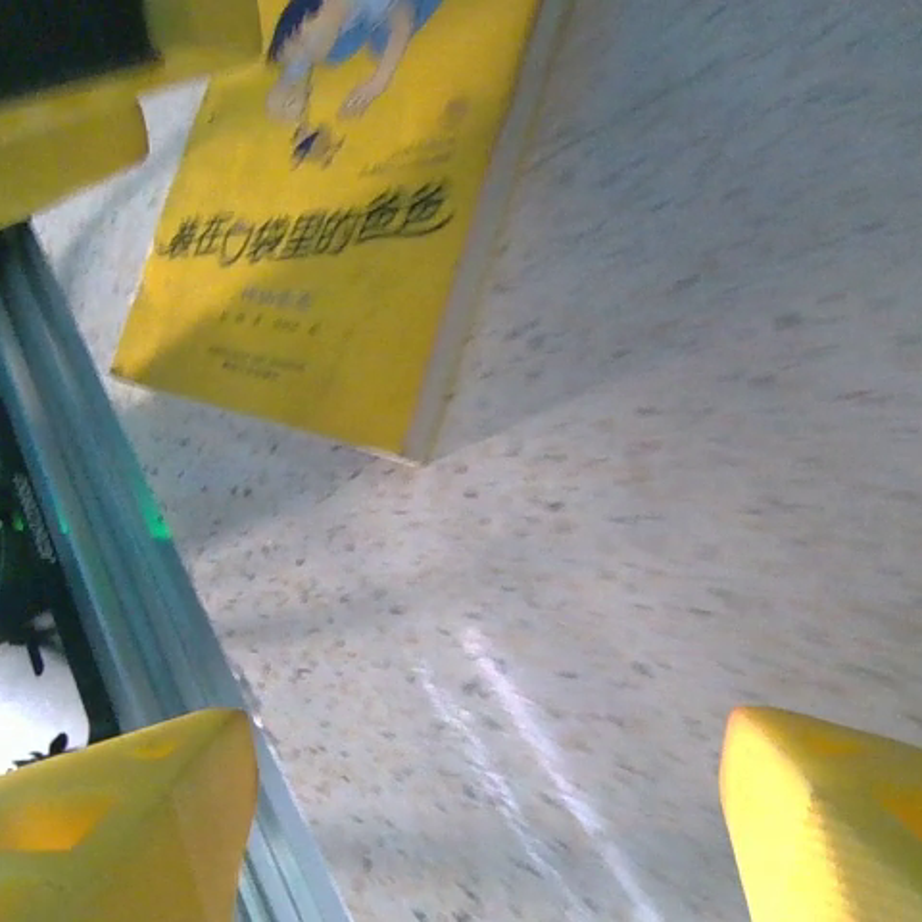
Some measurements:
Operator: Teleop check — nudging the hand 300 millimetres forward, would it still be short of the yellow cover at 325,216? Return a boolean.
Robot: false
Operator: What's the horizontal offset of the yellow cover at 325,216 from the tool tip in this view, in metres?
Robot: 0.051 metres to the left
